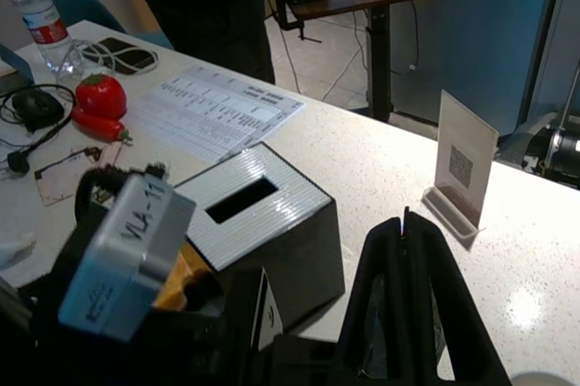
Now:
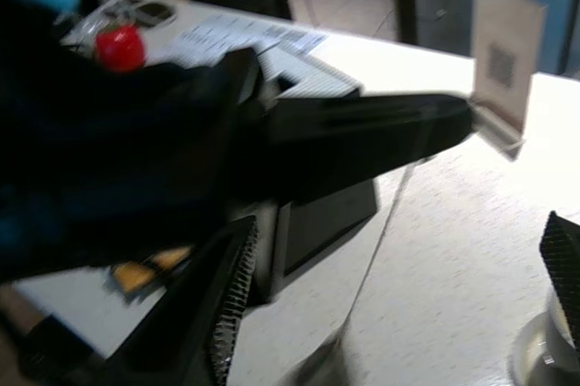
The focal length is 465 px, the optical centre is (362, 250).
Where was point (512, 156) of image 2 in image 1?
[467, 246]
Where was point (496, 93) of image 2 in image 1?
[457, 186]
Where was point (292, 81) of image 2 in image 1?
[273, 187]
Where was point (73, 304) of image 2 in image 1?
hidden
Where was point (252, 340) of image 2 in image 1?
out of view
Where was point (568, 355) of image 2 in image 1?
out of view
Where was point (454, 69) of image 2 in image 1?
[421, 150]
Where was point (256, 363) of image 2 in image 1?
out of view
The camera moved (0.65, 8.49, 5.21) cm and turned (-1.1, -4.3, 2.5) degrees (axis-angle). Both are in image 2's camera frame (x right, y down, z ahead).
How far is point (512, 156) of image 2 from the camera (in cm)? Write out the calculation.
Match in image 1: (467, 246)
Lens distortion: small
Without the rotation = (467, 246) rotated by (1.1, 4.3, -2.5) degrees = (504, 231)
Shift in y = 231 - 156 = 75 px
Pixels from centre = 231 - 250 = -19 px
Depth = (focal length × move down - pixels from centre × move ahead) / shift = (465 × 8.49 - (-19) × 5.21) / 75 = (3947.85 - (-98.99)) / 75 = 4046.84 / 75 = 54.0 cm
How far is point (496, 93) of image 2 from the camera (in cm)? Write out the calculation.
Match in image 1: (457, 186)
Lens distortion: small
Without the rotation = (457, 186) rotated by (1.1, 4.3, -2.5) degrees = (491, 171)
Shift in y = 171 - 93 = 78 px
Pixels from centre = 171 - 250 = -79 px
Depth = (focal length × move down - pixels from centre × move ahead) / shift = (465 × 8.49 - (-79) × 5.21) / 78 = (3947.85 - (-411.59)) / 78 = 4359.44 / 78 = 55.9 cm
